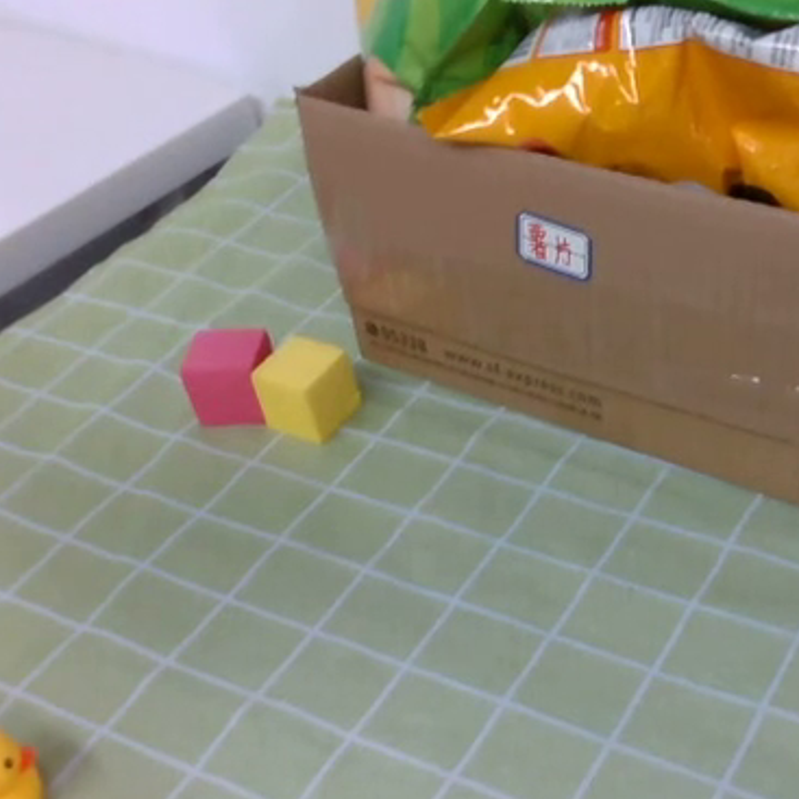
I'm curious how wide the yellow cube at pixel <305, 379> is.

0.052 m

